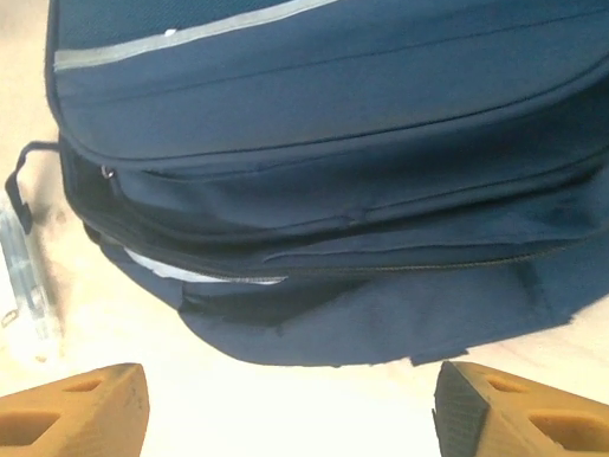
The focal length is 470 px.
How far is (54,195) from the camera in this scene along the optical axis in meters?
0.347

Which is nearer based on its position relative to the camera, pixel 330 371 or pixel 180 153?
pixel 180 153

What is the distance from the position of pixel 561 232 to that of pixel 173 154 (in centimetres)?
13.8

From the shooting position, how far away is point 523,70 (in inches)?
5.72

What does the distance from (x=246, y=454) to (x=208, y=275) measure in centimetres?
12.7

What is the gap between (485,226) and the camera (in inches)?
6.00

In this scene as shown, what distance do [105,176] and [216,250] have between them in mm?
82

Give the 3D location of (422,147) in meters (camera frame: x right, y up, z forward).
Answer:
(0.041, 0.028, 0.163)

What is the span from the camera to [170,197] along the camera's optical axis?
207 millimetres

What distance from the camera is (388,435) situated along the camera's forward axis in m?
0.227

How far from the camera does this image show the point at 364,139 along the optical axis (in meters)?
0.157

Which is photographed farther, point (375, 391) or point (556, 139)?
point (375, 391)

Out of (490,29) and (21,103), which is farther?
(21,103)

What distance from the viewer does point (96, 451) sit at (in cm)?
7.2

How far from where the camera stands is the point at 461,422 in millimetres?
84

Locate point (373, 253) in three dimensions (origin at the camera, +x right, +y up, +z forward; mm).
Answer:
(24, -9, 165)

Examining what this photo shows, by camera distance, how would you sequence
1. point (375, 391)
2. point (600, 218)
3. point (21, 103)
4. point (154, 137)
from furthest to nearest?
point (21, 103)
point (375, 391)
point (154, 137)
point (600, 218)

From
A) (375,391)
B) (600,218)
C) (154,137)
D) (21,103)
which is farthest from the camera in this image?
(21,103)

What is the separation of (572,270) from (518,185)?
3.8 centimetres

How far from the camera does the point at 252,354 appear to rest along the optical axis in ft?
0.669

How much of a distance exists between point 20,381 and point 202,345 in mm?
174

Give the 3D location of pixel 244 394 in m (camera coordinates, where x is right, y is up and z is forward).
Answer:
(-0.034, -0.093, 0.262)

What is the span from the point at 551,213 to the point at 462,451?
0.307ft
